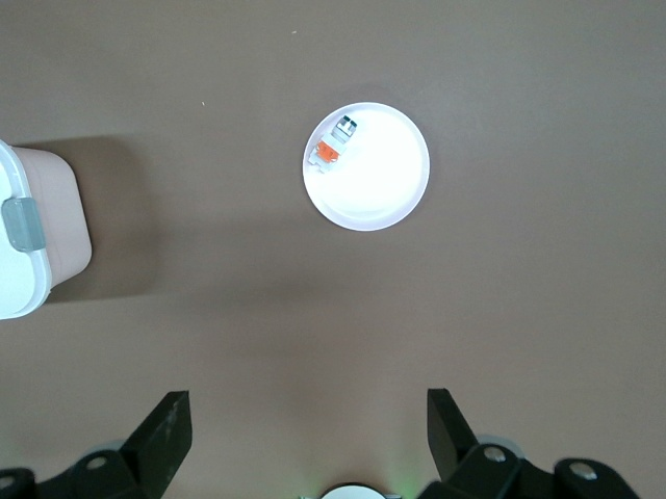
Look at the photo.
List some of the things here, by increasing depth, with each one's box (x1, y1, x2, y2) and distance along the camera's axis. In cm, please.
white plastic container: [0, 140, 92, 319]; 50.5 cm
orange and white connector: [308, 115, 357, 173]; 57.3 cm
white round plate: [303, 103, 430, 231]; 60.4 cm

